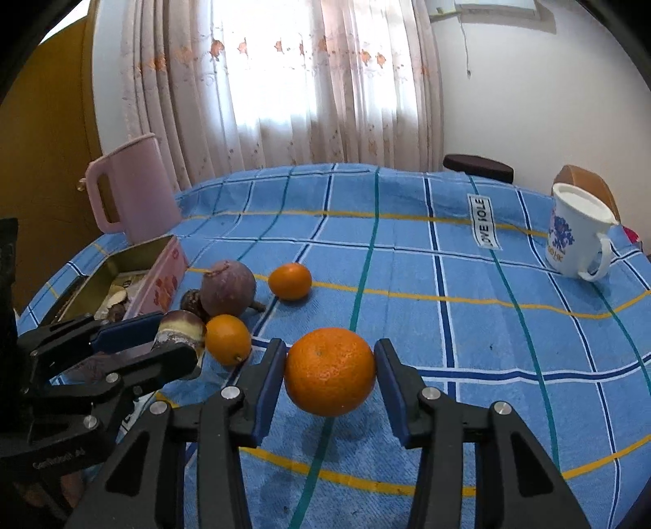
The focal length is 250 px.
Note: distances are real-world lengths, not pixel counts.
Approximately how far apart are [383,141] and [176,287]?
172.6 centimetres

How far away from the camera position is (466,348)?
6.31 inches

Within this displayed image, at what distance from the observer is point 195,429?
0.202 feet

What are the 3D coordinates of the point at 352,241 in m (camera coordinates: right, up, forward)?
(0.030, 0.047, 0.303)

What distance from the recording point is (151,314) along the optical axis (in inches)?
5.31

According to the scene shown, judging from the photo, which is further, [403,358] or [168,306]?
[168,306]

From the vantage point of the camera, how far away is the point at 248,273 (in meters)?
0.198

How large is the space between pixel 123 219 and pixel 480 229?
2.113 ft

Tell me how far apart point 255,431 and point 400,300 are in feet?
0.567

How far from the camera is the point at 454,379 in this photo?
0.471 feet

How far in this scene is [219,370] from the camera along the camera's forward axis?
0.558 feet

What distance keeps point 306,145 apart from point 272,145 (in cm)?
20.1

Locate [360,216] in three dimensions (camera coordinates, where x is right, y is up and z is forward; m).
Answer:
(0.046, 0.091, 0.350)

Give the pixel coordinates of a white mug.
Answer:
[578, 240]

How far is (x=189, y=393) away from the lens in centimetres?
15.3

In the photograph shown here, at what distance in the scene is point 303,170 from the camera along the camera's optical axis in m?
0.410

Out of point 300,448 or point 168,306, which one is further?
point 168,306

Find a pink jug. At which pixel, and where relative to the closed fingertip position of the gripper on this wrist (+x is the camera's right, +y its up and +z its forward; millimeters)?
(134, 187), offset (-381, 218, 227)

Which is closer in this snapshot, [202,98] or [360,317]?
[360,317]
